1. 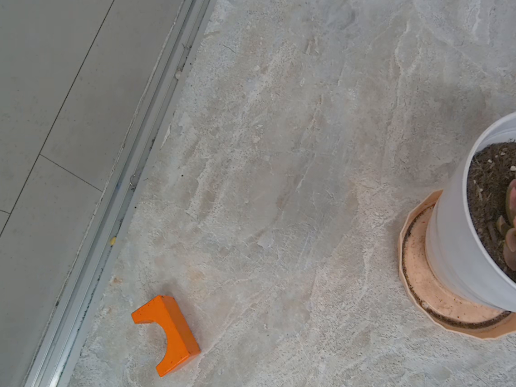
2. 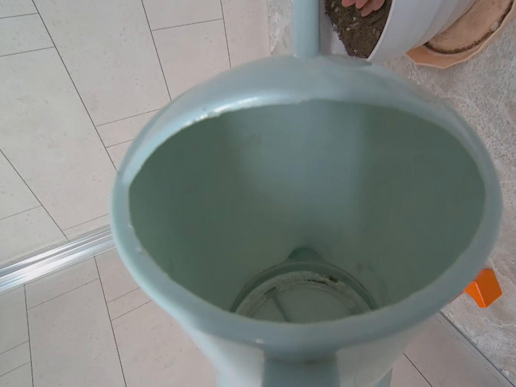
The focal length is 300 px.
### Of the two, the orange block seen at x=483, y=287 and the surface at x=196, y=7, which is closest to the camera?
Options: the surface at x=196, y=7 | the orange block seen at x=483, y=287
the orange block seen at x=483, y=287

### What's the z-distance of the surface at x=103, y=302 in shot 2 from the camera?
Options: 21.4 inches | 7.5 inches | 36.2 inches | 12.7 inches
21.4 inches

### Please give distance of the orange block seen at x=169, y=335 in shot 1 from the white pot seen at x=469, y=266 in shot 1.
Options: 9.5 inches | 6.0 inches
9.5 inches

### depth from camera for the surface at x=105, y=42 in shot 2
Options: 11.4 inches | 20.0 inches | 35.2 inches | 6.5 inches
20.0 inches

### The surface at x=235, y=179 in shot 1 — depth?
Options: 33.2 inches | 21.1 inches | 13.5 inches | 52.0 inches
13.5 inches

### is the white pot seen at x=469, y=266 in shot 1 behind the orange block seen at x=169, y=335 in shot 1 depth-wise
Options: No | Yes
No

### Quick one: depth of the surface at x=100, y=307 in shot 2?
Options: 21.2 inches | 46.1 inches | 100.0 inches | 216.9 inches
21.2 inches

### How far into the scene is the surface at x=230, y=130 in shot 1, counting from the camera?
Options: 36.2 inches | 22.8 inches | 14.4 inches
14.4 inches

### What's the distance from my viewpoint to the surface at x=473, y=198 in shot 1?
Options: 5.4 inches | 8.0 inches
8.0 inches

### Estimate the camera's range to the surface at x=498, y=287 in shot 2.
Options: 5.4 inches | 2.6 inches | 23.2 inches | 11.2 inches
11.2 inches

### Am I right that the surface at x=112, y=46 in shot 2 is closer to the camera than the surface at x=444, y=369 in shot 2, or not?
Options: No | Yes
No

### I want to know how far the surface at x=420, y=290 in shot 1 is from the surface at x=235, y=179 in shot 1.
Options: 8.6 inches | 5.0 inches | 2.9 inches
8.6 inches

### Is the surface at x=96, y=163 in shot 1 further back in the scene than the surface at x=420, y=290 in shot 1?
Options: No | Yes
Yes

